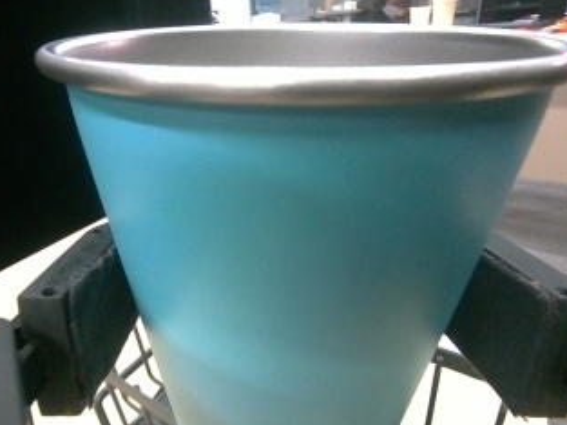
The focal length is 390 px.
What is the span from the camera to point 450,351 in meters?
0.18

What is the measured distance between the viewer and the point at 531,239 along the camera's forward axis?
1.54 metres

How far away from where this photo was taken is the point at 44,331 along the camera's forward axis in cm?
6.0

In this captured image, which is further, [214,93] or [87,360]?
[87,360]

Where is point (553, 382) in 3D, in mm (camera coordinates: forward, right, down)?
(71, 45, 29)

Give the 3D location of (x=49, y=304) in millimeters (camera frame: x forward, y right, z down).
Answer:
(58, -37, 15)

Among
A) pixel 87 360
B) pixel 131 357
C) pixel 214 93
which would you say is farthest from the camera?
pixel 131 357

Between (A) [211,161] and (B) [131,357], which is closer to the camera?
(A) [211,161]

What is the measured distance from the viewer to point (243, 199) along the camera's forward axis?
0.139 feet

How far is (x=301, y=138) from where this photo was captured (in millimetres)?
38

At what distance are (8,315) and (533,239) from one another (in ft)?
5.49

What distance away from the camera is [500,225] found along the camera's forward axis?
1.64 meters

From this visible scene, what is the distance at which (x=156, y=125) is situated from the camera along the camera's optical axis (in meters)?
0.04

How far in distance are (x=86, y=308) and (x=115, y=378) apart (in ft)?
0.44

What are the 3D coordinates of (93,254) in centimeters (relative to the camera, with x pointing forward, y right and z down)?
(7.2, -3.6, 0.8)

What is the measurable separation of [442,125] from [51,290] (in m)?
0.06

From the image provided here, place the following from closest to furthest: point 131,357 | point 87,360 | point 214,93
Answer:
1. point 214,93
2. point 87,360
3. point 131,357

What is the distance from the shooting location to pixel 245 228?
1.76 inches

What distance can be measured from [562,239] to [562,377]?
175.7cm

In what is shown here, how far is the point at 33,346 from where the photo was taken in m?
0.06

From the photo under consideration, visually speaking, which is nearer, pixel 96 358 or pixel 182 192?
pixel 182 192
